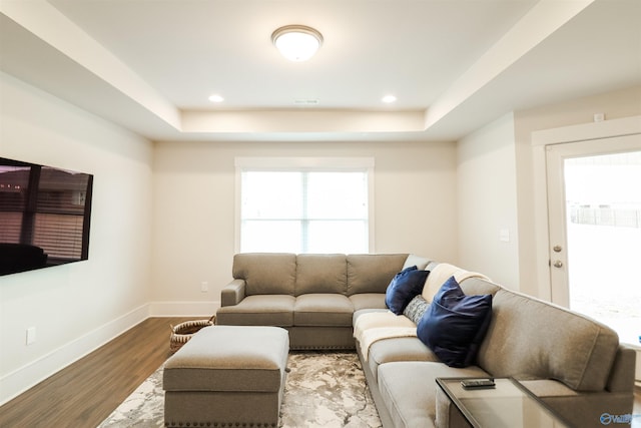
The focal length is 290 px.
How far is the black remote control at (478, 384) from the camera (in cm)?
124.6
